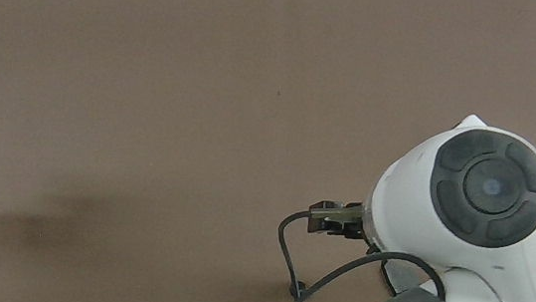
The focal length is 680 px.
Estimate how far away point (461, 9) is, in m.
0.93
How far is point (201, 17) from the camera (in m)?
0.92
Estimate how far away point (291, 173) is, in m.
0.89
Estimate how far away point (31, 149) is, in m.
0.89
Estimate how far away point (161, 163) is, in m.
0.89
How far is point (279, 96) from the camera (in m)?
0.90
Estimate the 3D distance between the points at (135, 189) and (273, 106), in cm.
21.2
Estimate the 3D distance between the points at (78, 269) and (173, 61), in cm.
29.9
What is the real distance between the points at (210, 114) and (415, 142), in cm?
27.2
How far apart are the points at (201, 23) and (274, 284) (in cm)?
36.5
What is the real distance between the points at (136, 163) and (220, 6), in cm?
24.3
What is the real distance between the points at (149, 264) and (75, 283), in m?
0.10
